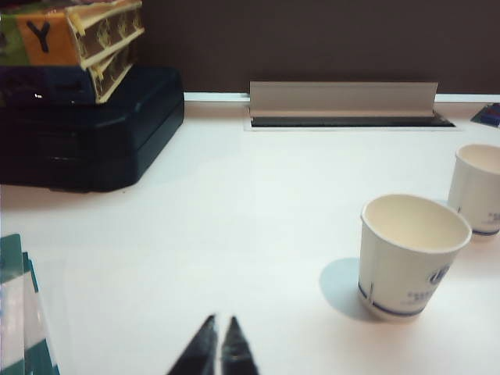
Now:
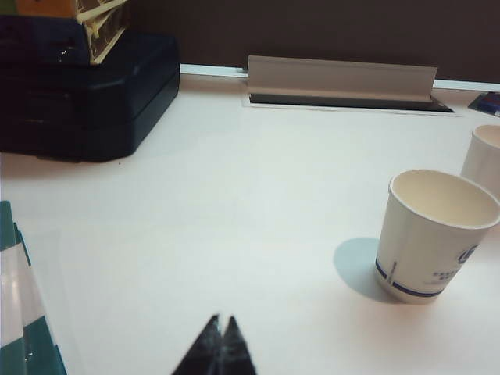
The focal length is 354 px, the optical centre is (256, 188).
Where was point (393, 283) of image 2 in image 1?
[372, 303]
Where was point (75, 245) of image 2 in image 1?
[78, 272]
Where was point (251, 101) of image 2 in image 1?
[253, 125]
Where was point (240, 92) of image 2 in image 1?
[242, 117]
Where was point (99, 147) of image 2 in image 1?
[105, 178]
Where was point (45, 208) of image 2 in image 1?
[54, 238]
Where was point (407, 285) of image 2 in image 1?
[385, 305]
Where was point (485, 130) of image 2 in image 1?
[470, 150]
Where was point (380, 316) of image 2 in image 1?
[360, 335]
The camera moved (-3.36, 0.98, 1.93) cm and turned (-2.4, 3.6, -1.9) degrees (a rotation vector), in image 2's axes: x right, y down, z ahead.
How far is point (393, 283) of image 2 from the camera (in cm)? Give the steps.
In image 1: (372, 303)
Lens distortion: small
Without the rotation = (372, 303) rotated by (2.4, -3.6, 1.9) degrees = (343, 288)
Disparity in x = 343 − 393 = -50 px
Pixels from centre = 343 − 256 = 87 px
Depth = (focal length × move right − pixels from centre × move ahead) / disparity = (354 × (-3.36) − 87 × 1.93) / (-50) = (-1189.44 − 167.91) / (-50) = -1357.35 / (-50) = 27.1 cm
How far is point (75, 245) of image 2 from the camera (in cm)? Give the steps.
In image 1: (78, 272)
Lens distortion: small
Without the rotation = (78, 272) rotated by (2.4, -3.6, 1.9) degrees = (48, 253)
Disparity in x = 48 − 75 = -27 px
Pixels from centre = 48 − 256 = -208 px
Depth = (focal length × move right − pixels from centre × move ahead) / disparity = (354 × (-3.36) − (-208) × 1.93) / (-27) = (-1189.44 − (-401.44)) / (-27) = -788 / (-27) = 29.2 cm
